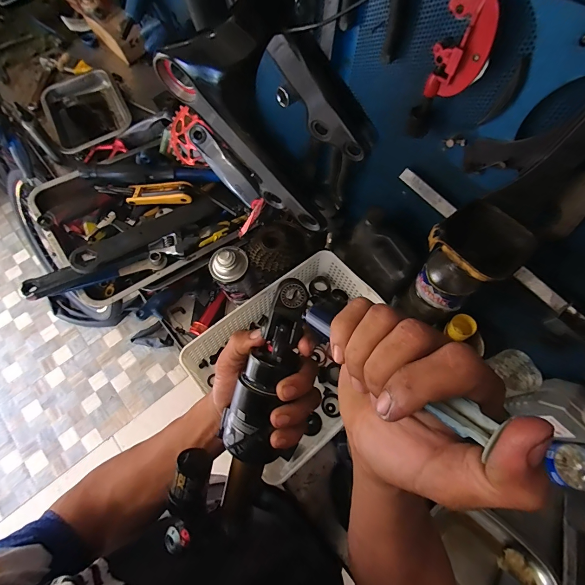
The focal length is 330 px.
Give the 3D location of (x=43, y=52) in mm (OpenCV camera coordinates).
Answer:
(-735, -707, 977)

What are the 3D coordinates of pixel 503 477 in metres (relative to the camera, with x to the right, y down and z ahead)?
(0.085, 0.075, 0.134)

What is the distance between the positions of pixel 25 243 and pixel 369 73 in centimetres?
195.6

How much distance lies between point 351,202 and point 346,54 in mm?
239

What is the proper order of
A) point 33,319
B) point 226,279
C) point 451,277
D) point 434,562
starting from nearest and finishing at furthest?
point 434,562, point 451,277, point 226,279, point 33,319

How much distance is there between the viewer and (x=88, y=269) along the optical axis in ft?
1.790

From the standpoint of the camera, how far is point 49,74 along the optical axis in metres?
0.924

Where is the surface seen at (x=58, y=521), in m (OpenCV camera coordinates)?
(-0.234, 0.229, 0.331)

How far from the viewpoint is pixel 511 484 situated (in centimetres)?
13.2

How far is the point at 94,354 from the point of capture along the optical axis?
1.468 m

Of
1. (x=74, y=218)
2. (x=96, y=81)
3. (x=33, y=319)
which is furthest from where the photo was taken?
(x=33, y=319)

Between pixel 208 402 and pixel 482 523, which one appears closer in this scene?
pixel 208 402

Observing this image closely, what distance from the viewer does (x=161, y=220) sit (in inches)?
24.17

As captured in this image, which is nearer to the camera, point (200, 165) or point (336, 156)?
point (336, 156)

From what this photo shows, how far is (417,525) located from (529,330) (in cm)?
40.8

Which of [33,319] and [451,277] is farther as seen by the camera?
[33,319]

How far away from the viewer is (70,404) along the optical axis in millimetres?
1382

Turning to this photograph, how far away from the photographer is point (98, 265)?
1.815ft

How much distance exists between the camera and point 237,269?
524mm

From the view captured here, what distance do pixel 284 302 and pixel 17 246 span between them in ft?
6.535

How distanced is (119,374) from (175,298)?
3.230ft

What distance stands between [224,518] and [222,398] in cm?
11.0

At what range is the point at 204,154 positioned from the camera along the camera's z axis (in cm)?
63.8
